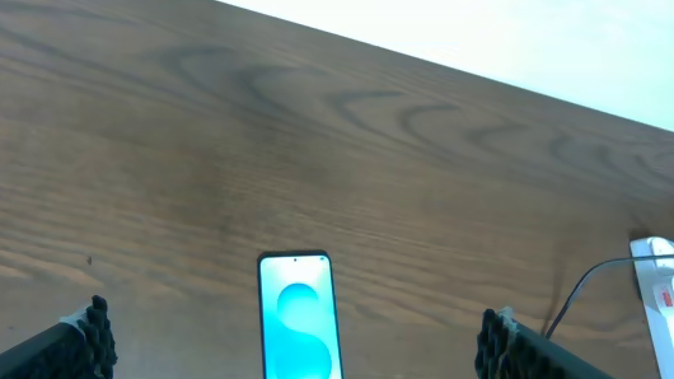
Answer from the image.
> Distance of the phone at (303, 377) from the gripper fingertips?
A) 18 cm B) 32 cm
B
